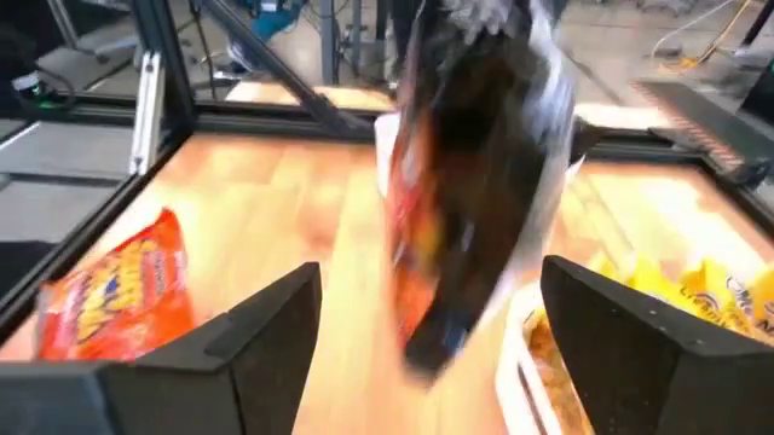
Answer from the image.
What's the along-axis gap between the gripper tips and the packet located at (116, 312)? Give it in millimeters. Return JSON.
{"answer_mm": 119}
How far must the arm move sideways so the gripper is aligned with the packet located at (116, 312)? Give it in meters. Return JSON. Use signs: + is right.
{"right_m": -0.187}
